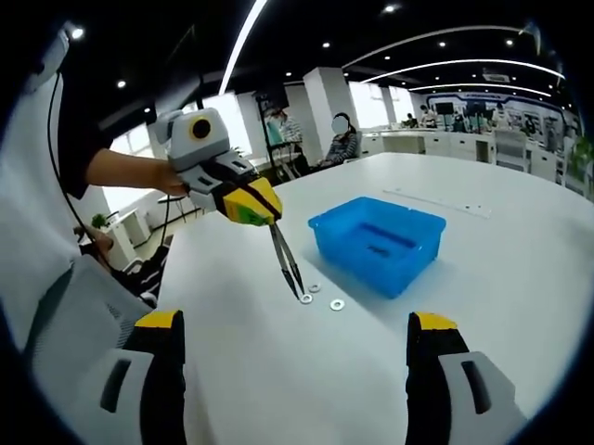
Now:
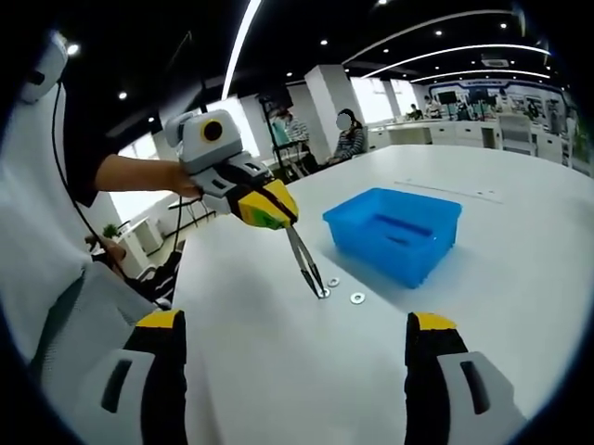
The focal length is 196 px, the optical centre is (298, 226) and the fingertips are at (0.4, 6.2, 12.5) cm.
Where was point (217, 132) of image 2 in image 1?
[206, 130]
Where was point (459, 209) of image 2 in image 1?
[444, 223]
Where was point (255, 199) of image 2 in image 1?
[240, 196]
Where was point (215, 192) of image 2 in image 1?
[202, 188]
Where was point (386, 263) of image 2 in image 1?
[367, 273]
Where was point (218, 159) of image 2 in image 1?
[205, 157]
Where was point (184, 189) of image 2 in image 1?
[170, 187]
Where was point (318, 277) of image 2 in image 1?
[299, 279]
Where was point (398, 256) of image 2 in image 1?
[380, 266]
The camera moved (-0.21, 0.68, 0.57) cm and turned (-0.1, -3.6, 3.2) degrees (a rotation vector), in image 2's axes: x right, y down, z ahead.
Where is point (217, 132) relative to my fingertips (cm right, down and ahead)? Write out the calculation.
Same point in image 1: (206, 130)
Lens distortion: too large to triangulate
Depth by eye ≈ 18.8 cm
Right of the camera ≈ -9.0 cm
Down from the camera ≈ -10.6 cm
From the fingertips = (right, down, depth) − fingertips = (-9.0, -10.6, 18.8) − (0.4, 6.2, 12.5) = (-9.4, -16.8, 6.3) cm
Between the fingers? no
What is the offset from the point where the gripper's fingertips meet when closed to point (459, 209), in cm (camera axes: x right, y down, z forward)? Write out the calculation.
Same point in image 1: (444, 223)
Lens distortion: too large to triangulate
Depth by eye ≈ 17.4 cm
Right of the camera ≈ 19.3 cm
Down from the camera ≈ -2.1 cm
From the fingertips = (right, down, depth) − fingertips = (19.3, -2.1, 17.4) − (0.4, 6.2, 12.5) = (18.9, -8.3, 4.9) cm
Between the fingers? no
